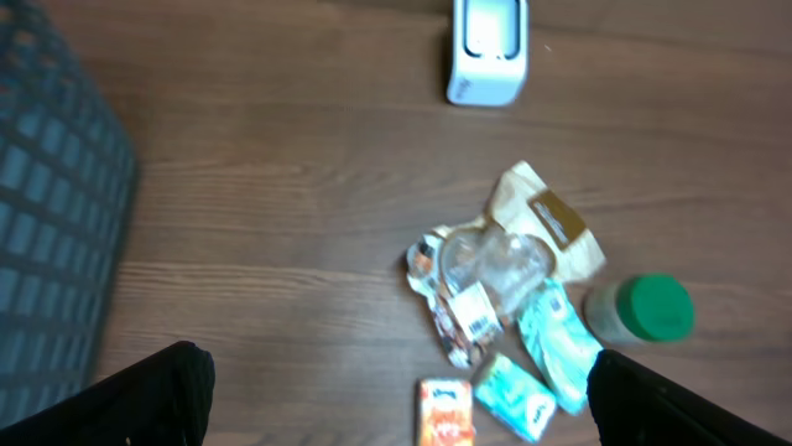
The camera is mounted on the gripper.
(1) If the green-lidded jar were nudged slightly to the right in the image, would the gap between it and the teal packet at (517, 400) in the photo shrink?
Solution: no
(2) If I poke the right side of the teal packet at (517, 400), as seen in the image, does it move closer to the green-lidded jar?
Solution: no
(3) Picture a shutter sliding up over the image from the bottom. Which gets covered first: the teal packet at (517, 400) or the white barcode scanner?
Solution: the teal packet
